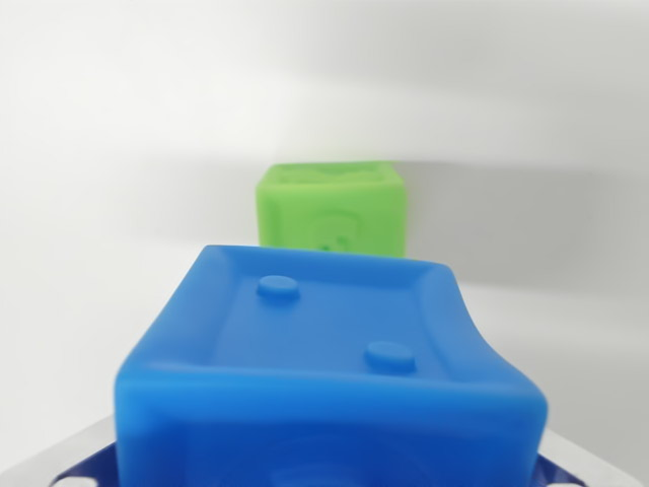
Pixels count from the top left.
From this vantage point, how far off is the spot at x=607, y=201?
Along the camera's viewing axis, the spot at x=607, y=201 is 0.235 meters out.

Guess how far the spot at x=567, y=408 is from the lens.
The photo places the spot at x=567, y=408 at a depth of 0.266 meters.

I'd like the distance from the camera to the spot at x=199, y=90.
Along the camera's viewing axis, the spot at x=199, y=90 is 0.221 meters out.

